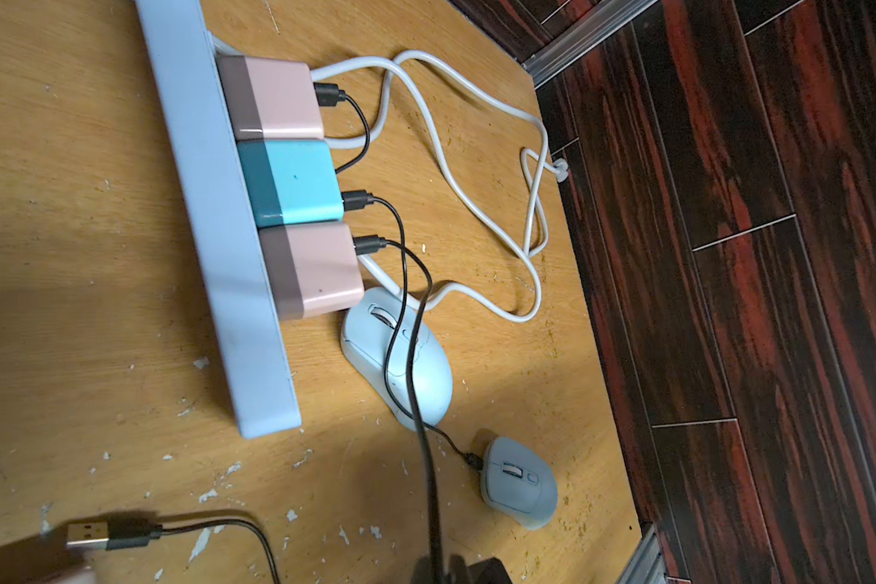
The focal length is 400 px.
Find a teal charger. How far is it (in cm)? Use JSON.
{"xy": [289, 172], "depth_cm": 20.1}
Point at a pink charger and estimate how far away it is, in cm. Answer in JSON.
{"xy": [309, 253], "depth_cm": 20.1}
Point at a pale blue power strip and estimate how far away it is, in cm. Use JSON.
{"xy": [179, 43], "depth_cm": 18.0}
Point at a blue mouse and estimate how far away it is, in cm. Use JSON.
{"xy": [372, 317], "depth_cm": 26.4}
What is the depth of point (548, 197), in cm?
58.8
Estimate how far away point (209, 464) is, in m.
0.20
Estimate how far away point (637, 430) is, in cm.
62.1
